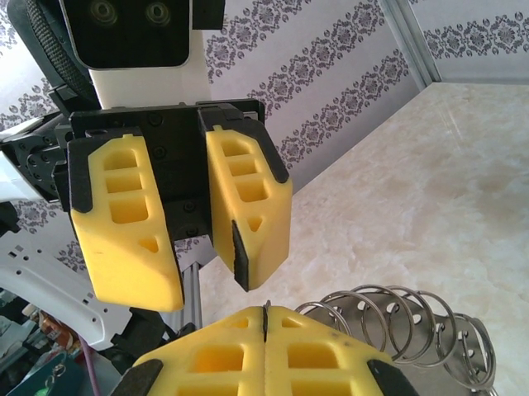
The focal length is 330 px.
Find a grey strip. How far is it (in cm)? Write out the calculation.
Position in the image: (364, 91)
Edge pixels: (334, 98), (351, 118)
Span in the image = sqrt((351 - 334)^2 + (118 - 98)^2) = 26 px
Actual span ≈ 6.5 cm
Depth = focal length * actual span / span in the image = 330 * 6.5 / 26 = 82.5 cm
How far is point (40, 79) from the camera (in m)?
0.615
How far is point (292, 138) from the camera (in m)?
0.770
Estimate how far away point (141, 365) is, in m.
0.063
